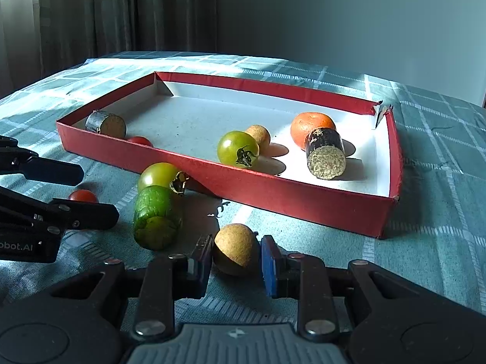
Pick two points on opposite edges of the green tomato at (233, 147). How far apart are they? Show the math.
Physical size ≈ 3.4 cm
Edge pixels: (217, 144), (259, 153)
Size in the image = sqrt((259 - 217)^2 + (153 - 144)^2) = 43 px
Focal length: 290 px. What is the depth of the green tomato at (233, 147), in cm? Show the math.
Depth = focal length * physical size / size in the image = 290 * 3.4 / 43 = 22.9 cm
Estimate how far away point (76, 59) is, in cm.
89.2
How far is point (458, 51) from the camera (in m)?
0.71
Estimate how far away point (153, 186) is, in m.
0.18
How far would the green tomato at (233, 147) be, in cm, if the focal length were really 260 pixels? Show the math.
Depth = focal length * physical size / size in the image = 260 * 3.4 / 43 = 20.6 cm
